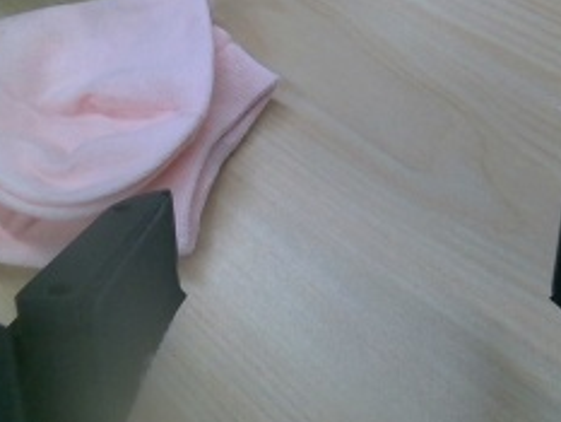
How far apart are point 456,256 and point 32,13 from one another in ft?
0.521

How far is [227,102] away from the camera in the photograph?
0.164 m

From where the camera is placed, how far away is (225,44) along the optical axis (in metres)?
0.168

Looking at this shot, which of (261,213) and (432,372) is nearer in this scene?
(432,372)

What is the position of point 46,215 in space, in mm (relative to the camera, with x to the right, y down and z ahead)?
(-59, 1, 137)

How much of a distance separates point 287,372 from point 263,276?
2.6 centimetres

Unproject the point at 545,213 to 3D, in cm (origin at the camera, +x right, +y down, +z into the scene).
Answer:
(7.4, 0.1, 14.2)

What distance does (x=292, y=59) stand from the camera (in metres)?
0.182

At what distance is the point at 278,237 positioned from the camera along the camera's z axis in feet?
0.489

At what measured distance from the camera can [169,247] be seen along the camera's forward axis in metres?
0.096

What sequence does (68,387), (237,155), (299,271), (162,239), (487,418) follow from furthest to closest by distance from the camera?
(237,155), (299,271), (487,418), (162,239), (68,387)

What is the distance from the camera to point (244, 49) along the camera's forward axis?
0.187 m

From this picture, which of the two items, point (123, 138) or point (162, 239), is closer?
point (162, 239)

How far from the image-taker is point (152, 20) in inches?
6.71

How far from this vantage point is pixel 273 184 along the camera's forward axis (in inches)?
6.21

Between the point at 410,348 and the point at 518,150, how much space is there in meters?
0.069

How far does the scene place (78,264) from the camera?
0.245 ft

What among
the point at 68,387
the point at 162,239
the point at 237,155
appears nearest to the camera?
the point at 68,387

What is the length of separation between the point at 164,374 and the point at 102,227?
64 millimetres

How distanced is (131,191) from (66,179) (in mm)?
18

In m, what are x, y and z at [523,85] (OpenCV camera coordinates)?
(0.079, -0.041, 0.164)

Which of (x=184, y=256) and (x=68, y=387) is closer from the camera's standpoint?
(x=68, y=387)
